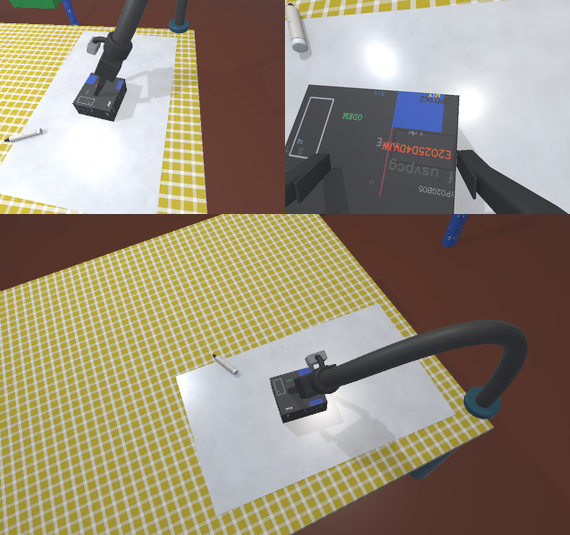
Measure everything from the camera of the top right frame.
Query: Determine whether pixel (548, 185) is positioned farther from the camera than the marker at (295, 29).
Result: no
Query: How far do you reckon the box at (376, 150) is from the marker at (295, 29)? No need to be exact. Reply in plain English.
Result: That's roughly 23cm.
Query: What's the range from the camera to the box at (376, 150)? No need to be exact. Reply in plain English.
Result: That's 10cm.
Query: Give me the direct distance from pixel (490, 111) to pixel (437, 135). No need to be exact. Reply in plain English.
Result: Somewhere around 9cm.
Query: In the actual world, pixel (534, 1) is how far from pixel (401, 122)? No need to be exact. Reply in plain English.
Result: roughly 24cm
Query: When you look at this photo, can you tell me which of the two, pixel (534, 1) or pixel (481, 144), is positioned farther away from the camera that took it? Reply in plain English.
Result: That would be pixel (534, 1).
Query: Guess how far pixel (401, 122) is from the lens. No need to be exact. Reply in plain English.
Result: Looks like 11cm.
